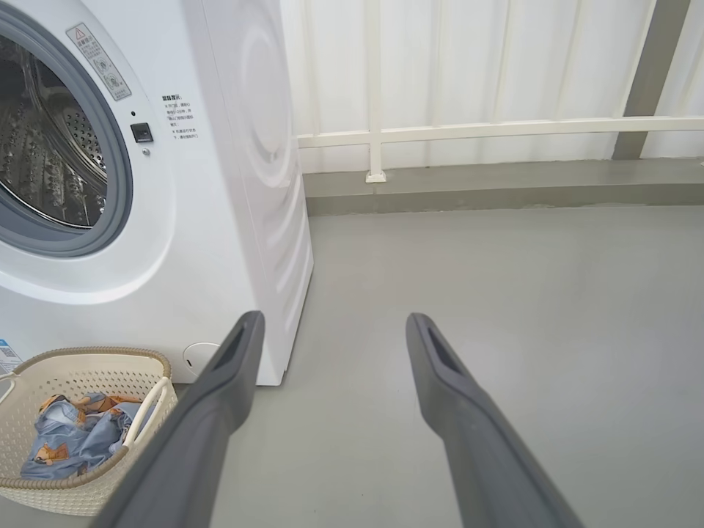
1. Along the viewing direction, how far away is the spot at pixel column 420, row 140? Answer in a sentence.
Measured from the camera, the spot at pixel column 420, row 140 is 106.5 centimetres away.
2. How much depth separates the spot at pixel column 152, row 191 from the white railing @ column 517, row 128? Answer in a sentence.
Seen from the camera, the white railing @ column 517, row 128 lies further off than the spot at pixel column 152, row 191 by about 63.9 centimetres.
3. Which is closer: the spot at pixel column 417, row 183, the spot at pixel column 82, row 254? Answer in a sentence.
Comparing the spot at pixel column 417, row 183 and the spot at pixel column 82, row 254, the smaller distance from the camera belongs to the spot at pixel column 82, row 254.
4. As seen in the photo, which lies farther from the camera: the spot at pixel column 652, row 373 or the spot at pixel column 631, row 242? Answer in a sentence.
Ranking the spot at pixel column 652, row 373 and the spot at pixel column 631, row 242 by depth, the farther comes out as the spot at pixel column 631, row 242.
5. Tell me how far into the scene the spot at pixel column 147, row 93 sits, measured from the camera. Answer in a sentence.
The camera depth at the spot at pixel column 147, row 93 is 32.9 centimetres.
